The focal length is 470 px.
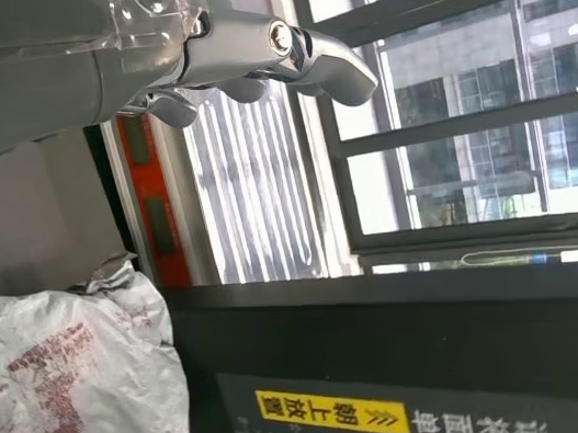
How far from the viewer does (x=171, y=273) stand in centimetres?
40.3

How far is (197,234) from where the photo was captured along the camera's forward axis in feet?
1.295

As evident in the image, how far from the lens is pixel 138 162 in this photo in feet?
1.309

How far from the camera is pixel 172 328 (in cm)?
32.0

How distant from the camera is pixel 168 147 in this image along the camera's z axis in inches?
15.21

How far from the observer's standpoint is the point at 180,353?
1.065 ft

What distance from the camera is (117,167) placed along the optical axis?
390mm

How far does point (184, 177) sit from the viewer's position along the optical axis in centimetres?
39.0
